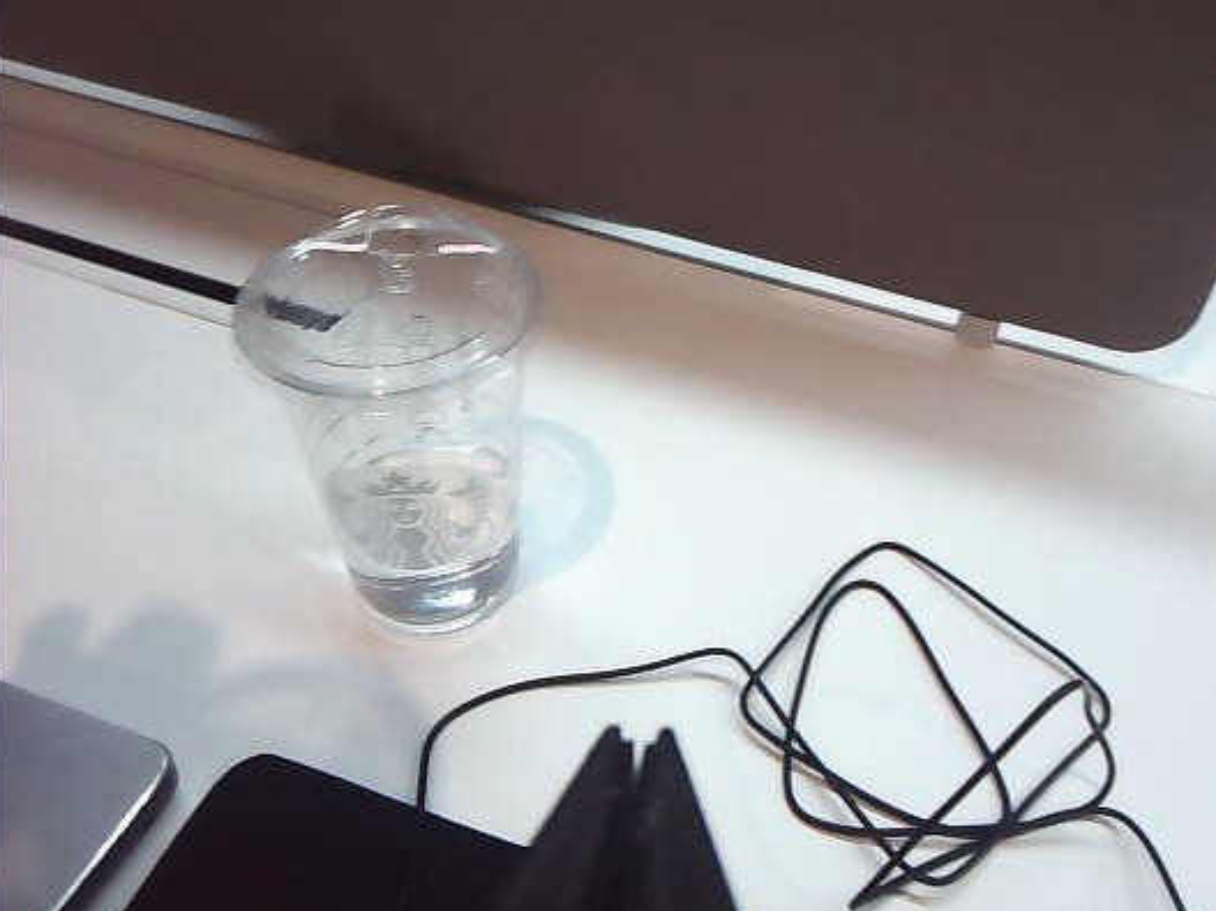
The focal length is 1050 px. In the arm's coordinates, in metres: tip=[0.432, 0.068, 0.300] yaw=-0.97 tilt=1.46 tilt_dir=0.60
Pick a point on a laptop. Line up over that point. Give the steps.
Laptop: pixel (51, 782)
Where the gripper would land: below the picture
Error right in the picture ~ -0.196 m
Error up in the picture ~ 0.127 m
Picture right, in the arm's axes = (cos(yaw), sin(yaw)) = (cos(-0.97), sin(-0.97)) = (0.565, -0.825)
Picture up, in the arm's axes = (-sin(yaw), cos(yaw)) = (0.825, 0.565)
Move = error right * picture right + error up * picture up = -0.196 * (0.565, -0.825) + 0.127 * (0.825, 0.565) = (-0.006, 0.233) m
New position = tip + move = (0.432, 0.068) + (-0.006, 0.233) = (0.426, 0.301) m
Distance to move = sqrt((-0.006)**2 + 0.233**2) = 0.233 m
Already lined up (within 0.02 m)? 0.233 >= 0.02, so no
